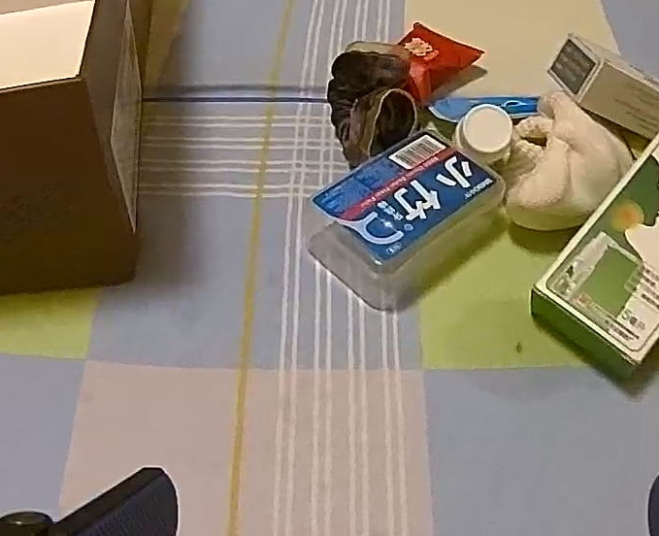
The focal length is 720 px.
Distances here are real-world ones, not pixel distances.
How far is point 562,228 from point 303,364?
0.471 ft

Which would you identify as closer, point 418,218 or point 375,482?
point 375,482

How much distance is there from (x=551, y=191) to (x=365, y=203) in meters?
0.085

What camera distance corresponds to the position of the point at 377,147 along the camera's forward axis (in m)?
0.357

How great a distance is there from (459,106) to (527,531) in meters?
0.243

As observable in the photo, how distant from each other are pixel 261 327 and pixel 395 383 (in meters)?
0.063

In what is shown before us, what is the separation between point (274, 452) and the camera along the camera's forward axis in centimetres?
28.1

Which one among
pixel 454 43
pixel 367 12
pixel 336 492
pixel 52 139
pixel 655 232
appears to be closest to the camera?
pixel 52 139

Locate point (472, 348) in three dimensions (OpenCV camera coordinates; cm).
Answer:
(6.2, 3.5, 31.3)

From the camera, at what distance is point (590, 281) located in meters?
0.294

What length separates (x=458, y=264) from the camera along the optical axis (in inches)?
13.39

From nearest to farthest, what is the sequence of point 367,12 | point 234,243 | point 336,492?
point 336,492 → point 234,243 → point 367,12

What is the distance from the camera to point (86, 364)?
30.2 cm

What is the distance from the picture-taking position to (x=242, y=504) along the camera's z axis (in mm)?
268

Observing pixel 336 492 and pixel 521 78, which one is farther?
pixel 521 78

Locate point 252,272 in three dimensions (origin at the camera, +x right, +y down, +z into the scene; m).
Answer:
(-0.036, 0.002, 0.335)

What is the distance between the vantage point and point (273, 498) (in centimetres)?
27.0

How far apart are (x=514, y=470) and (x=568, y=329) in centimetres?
6.7

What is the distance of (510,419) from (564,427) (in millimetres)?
24

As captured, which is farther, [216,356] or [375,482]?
[216,356]

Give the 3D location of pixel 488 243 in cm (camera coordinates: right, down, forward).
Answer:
(7.8, -1.2, 34.9)

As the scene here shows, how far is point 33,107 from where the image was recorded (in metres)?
0.237

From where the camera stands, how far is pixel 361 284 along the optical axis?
331 millimetres
